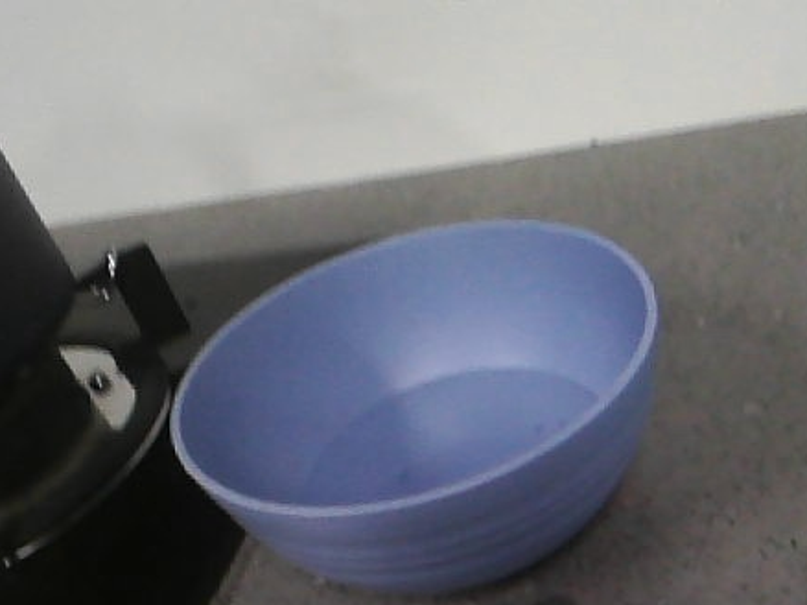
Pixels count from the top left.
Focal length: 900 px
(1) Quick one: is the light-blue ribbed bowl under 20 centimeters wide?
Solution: Yes
